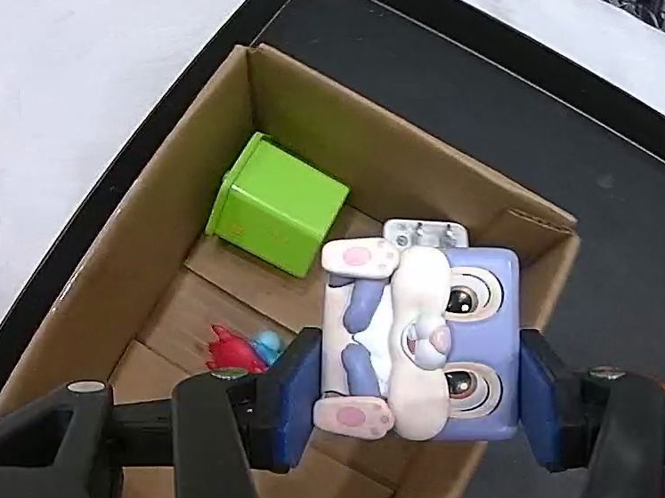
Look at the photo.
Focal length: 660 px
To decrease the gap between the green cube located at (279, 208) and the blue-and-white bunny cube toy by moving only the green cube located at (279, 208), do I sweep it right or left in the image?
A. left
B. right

B. right

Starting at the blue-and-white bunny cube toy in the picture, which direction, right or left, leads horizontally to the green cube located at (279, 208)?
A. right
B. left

B. left

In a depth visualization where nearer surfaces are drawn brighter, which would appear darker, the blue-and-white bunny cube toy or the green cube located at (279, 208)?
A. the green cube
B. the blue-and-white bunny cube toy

A. the green cube

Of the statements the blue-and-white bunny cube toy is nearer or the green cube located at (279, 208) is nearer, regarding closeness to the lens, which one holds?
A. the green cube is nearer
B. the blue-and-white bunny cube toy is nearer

B. the blue-and-white bunny cube toy is nearer

